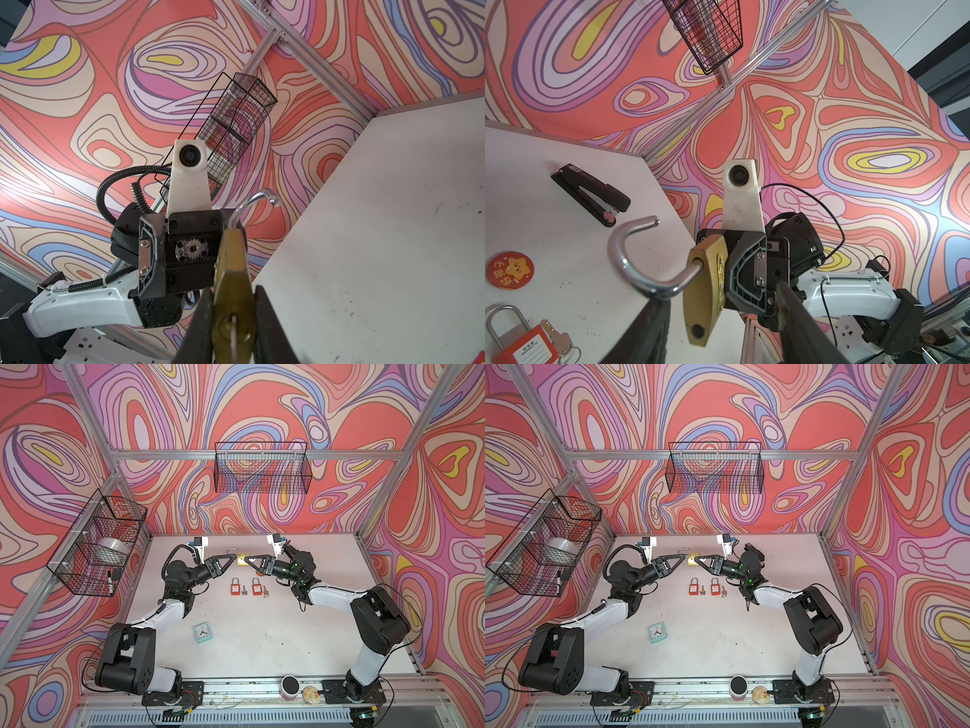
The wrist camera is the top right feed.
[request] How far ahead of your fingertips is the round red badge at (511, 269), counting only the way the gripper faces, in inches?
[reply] 5.2 inches
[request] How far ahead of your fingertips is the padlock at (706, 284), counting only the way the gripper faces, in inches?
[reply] 0.5 inches
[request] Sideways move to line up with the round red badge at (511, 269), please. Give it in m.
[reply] left 0.279 metres
